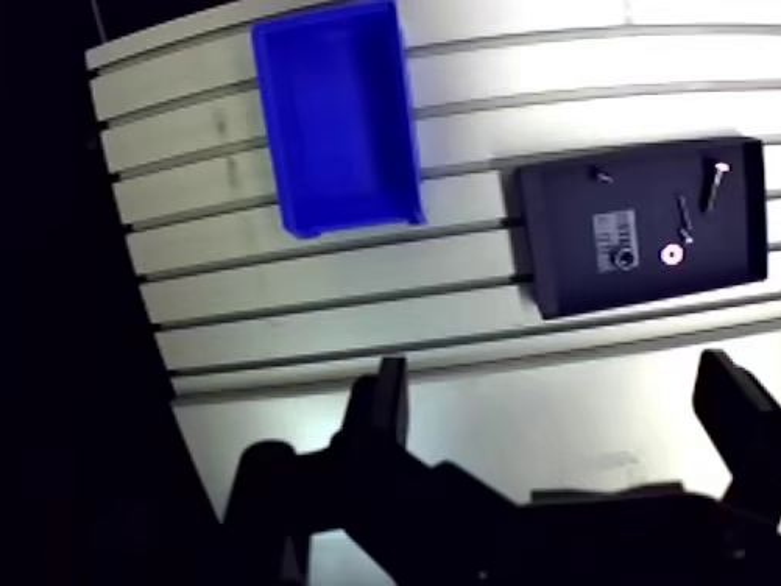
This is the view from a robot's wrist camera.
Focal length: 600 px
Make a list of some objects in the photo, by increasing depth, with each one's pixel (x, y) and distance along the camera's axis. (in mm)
1. blue plastic bin: [337, 106], 455 mm
2. black tray: [627, 226], 485 mm

